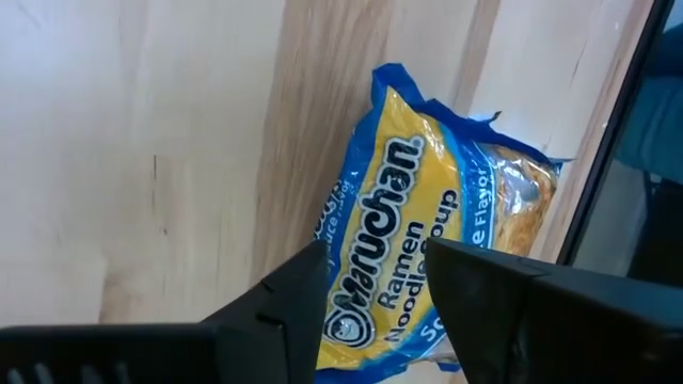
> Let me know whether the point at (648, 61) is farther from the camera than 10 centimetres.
yes
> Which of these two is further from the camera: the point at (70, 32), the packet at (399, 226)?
the packet at (399, 226)
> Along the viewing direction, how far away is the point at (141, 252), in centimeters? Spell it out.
twelve centimetres
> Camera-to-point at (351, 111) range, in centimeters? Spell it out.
fifteen centimetres
